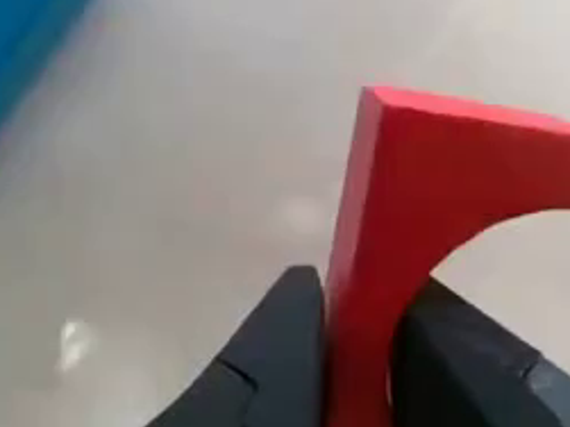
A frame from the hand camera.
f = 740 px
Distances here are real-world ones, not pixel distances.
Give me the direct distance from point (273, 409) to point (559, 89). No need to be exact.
16 cm.

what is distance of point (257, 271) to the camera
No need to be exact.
18 cm.

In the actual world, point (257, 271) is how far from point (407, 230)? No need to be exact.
10 cm.

